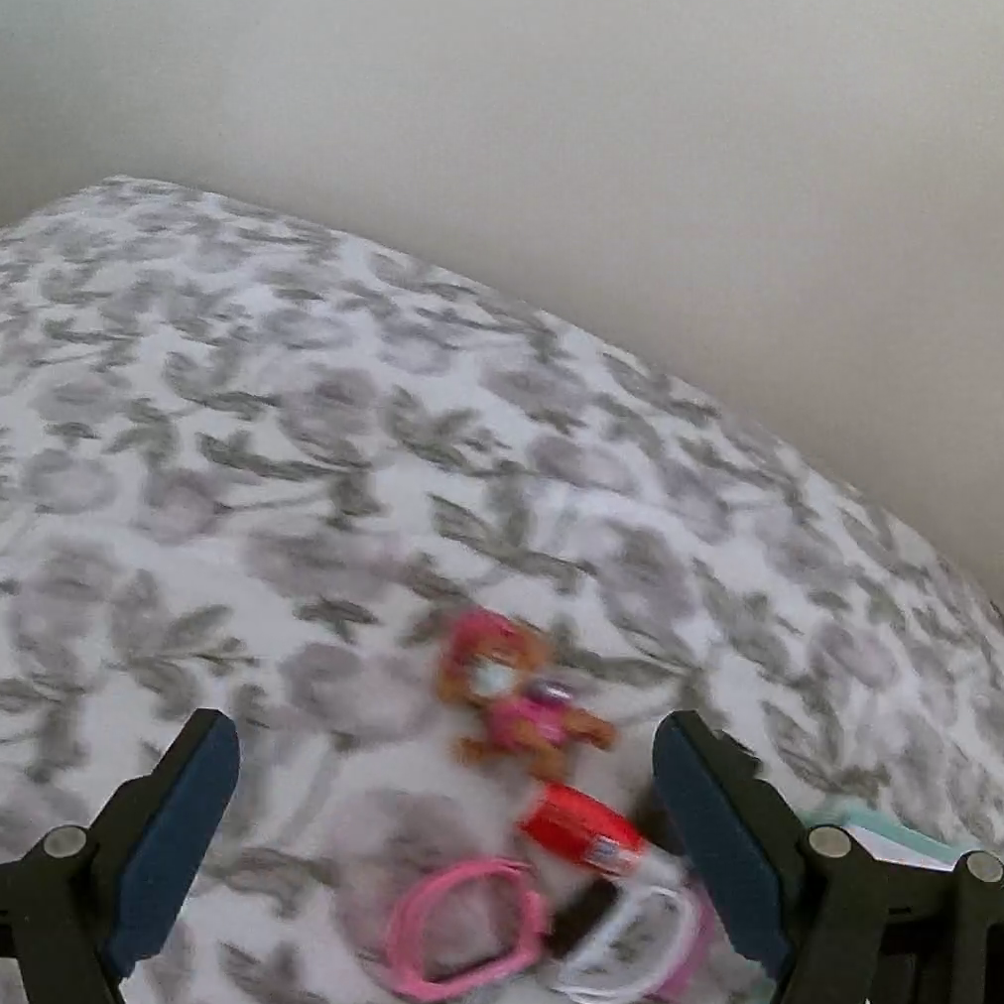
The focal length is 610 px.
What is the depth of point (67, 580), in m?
0.26
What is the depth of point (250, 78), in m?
0.45
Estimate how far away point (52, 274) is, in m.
0.42
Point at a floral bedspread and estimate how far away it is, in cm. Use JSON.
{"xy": [172, 449], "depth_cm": 32.2}
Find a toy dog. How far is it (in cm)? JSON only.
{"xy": [491, 664], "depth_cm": 23.8}
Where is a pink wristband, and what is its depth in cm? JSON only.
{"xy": [408, 924], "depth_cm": 19.4}
